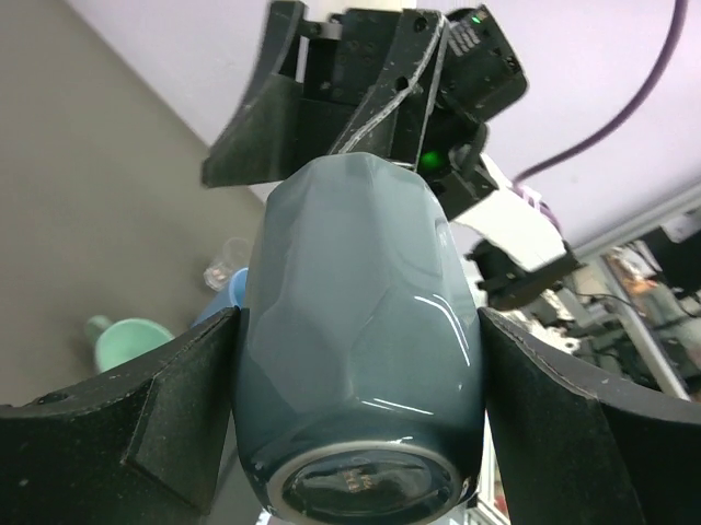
What distance separates the spot at pixel (555, 387) from the camera? Roughly is fine. Say it as you would aloud. eighty-six millimetres
Measured from the camera, is the spot at pixel (605, 481) farther than the spot at pixel (684, 162)? no
What's farther from the viewpoint: the spot at pixel (558, 455) or the spot at pixel (646, 461)? the spot at pixel (558, 455)
